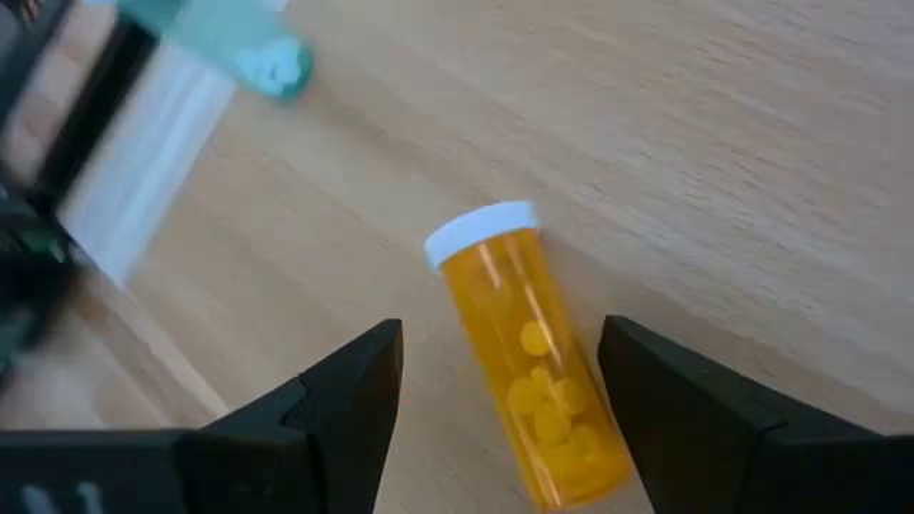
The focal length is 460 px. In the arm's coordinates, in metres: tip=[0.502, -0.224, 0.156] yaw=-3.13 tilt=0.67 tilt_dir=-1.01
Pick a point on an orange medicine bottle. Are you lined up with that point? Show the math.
Orange medicine bottle: at (483, 250)
Going straight down, the gripper lands at: (509, 338)
Error right in the image ≈ -0.001 m
Error up in the image ≈ 0.018 m
Image right, in the arm's axes = (cos(yaw), sin(yaw)) = (cos(-3.13), sin(-3.13)) = (-1.000, -0.012)
Image up, in the arm's axes = (-sin(yaw), cos(yaw)) = (0.012, -1.000)
Move = error right × image right + error up × image up = -0.001 × (-1.000, -0.012) + 0.018 × (0.012, -1.000) = (0.001, -0.018) m
New position = tip + move = (0.502, -0.224) + (0.001, -0.018) = (0.503, -0.242) m
Length of the move = √(0.001² + (-0.018)²) = 0.018 m
Lined up (within 0.02 m)? 0.018 < 0.02, so yes
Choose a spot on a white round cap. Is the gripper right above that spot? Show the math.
White round cap: at (509, 216)
Going straight down, the gripper lands at: (509, 338)
Error right in the image ≈ 0.003 m
Error up in the image ≈ 0.027 m
Image right, in the arm's axes = (cos(yaw), sin(yaw)) = (cos(-3.13), sin(-3.13)) = (-1.000, -0.012)
Image up, in the arm's axes = (-sin(yaw), cos(yaw)) = (0.012, -1.000)
Move = error right × image right + error up × image up = 0.003 × (-1.000, -0.012) + 0.027 × (0.012, -1.000) = (-0.003, -0.027) m
New position = tip + move = (0.502, -0.224) + (-0.003, -0.027) = (0.499, -0.251) m
Length of the move = √((-0.003)² + (-0.027)²) = 0.027 m
Lined up (within 0.02 m)? 0.027 ≥ 0.02, so no
